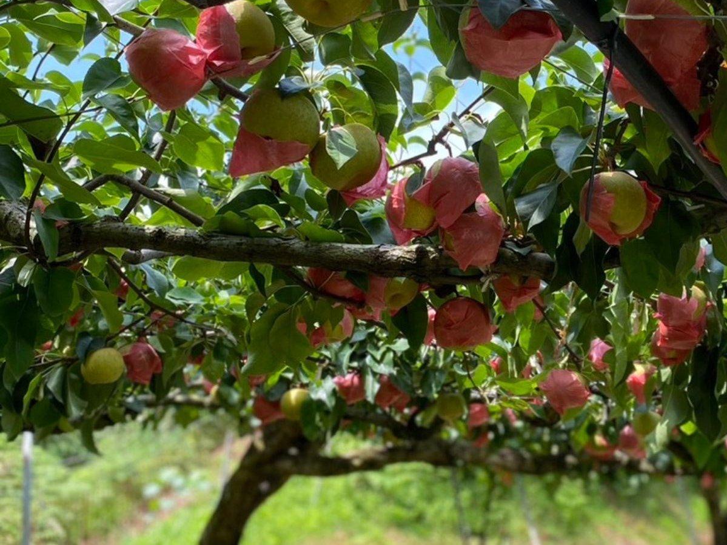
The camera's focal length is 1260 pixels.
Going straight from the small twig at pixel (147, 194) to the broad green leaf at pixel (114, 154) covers 0.6 ft.
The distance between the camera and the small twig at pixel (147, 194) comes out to 4.8 ft.
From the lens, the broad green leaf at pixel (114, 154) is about 4.2 ft away.
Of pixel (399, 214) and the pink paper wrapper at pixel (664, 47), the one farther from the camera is pixel (399, 214).
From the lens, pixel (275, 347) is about 5.2 ft away.
